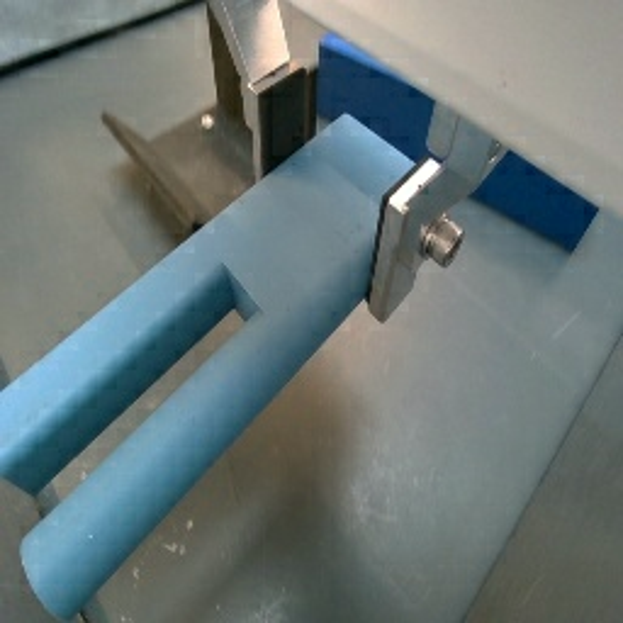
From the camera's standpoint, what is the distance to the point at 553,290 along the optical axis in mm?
260

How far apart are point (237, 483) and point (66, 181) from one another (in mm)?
235

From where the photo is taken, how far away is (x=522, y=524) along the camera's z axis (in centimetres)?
17.9

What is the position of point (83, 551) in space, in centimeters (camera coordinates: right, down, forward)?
(-5.2, 4.2, 8.8)

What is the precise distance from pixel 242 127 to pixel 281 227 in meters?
0.224

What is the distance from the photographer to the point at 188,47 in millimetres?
408

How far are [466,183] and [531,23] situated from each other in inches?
2.02

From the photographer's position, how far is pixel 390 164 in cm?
14.3

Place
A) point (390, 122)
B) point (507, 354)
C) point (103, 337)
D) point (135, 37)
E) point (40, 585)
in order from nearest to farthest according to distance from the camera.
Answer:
1. point (40, 585)
2. point (103, 337)
3. point (507, 354)
4. point (390, 122)
5. point (135, 37)

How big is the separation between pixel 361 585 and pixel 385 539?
2.0cm

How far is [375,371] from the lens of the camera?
0.226 metres

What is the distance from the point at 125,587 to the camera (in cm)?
16.9

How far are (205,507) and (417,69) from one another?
0.173m

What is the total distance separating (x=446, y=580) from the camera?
174mm

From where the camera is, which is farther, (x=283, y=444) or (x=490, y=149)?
(x=283, y=444)

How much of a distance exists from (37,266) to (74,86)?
0.182 m

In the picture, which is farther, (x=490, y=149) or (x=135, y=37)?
(x=135, y=37)

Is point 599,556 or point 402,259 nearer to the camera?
point 402,259

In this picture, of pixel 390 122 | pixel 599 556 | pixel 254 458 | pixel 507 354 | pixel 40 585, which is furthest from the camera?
pixel 390 122

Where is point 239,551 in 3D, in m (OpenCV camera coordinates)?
(-0.030, 0.083, 0.178)

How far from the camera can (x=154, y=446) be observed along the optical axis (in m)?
0.097

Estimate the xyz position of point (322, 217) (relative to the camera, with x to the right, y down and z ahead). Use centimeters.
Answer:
(0.6, -2.5, 13.1)

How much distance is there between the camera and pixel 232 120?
330mm
